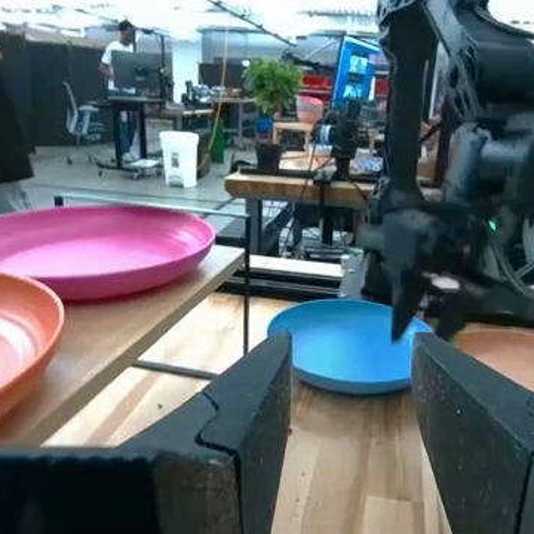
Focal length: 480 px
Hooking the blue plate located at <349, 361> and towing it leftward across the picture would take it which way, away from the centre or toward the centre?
toward the centre
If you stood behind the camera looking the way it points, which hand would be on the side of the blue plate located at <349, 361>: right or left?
right
